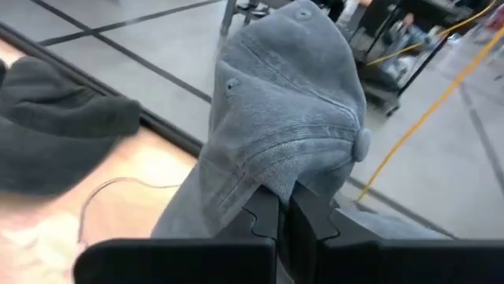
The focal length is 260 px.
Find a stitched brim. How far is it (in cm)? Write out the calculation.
Pixel: (48, 161)
Edges: (47, 194), (57, 136)
Size in pixels = √((57 - 47)² + (194 - 136)²) = 59 px
Actual size ≈ 7.0 cm
Distance from the camera = focal length · actual size / size in pixels = 260 · 7.0 / 59 = 30.8 cm
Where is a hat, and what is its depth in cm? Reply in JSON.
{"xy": [64, 123], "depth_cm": 31.7}
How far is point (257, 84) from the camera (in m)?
0.11
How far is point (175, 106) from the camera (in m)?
1.91
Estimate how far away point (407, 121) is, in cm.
272.3
